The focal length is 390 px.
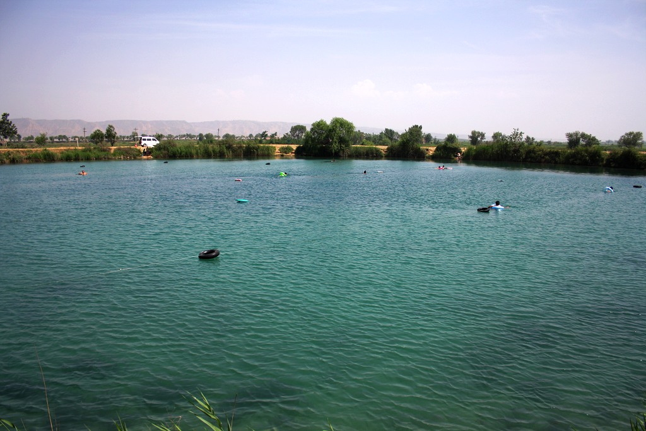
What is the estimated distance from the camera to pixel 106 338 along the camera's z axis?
12.4m

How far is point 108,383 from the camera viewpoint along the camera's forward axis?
1016cm

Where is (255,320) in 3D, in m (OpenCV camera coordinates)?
(-2.35, 3.68, 13.55)

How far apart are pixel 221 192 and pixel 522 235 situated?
31.6 m

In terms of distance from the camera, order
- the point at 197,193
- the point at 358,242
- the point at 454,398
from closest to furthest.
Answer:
1. the point at 454,398
2. the point at 358,242
3. the point at 197,193

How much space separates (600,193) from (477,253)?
111 ft

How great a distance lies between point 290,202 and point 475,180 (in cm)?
3401

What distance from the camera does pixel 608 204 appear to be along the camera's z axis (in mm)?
37875

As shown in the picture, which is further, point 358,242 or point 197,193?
point 197,193

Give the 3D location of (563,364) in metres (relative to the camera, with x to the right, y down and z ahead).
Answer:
(6.95, 4.30, 11.20)

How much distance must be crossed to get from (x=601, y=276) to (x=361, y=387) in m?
14.4

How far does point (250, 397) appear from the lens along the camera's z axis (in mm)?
9688

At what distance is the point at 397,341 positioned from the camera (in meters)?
12.3

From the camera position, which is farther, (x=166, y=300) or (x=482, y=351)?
(x=166, y=300)

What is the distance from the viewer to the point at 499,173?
70.7 meters

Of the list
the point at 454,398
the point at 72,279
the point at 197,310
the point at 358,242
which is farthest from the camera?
the point at 358,242

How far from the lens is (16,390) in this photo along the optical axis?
9859 millimetres

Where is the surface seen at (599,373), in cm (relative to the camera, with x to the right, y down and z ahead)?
(774, 443, 1084)

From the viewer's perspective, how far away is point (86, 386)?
1006 cm

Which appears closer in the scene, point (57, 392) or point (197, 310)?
point (57, 392)

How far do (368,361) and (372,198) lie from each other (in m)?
31.4

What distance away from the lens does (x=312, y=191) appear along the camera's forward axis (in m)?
47.5

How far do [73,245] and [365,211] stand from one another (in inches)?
860
